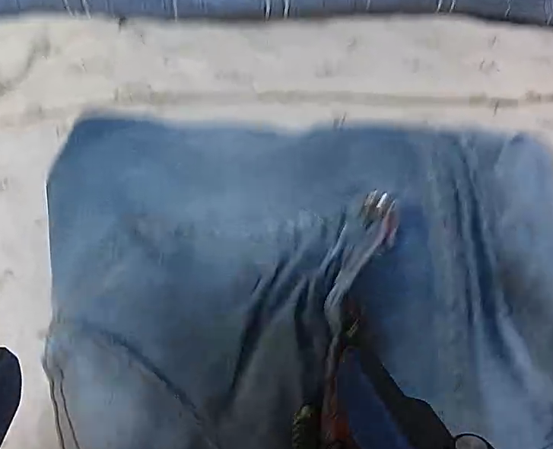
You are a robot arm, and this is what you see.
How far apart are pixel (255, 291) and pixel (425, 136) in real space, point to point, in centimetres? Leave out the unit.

10.0

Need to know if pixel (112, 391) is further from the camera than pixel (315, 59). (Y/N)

N.

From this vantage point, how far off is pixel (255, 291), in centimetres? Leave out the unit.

15.2

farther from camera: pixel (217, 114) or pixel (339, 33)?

pixel (339, 33)

